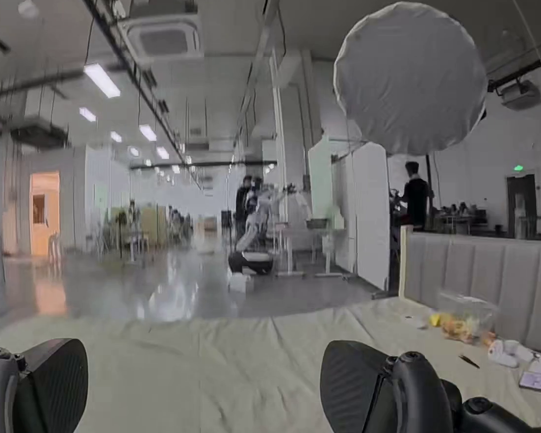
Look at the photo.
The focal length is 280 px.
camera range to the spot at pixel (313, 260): 5.26m
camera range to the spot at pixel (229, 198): 7.51m
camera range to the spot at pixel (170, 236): 6.75m
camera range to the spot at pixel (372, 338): 0.98m
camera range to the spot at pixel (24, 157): 5.26m
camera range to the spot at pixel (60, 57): 4.58m
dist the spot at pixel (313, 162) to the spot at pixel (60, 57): 6.30m
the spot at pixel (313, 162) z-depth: 5.03m
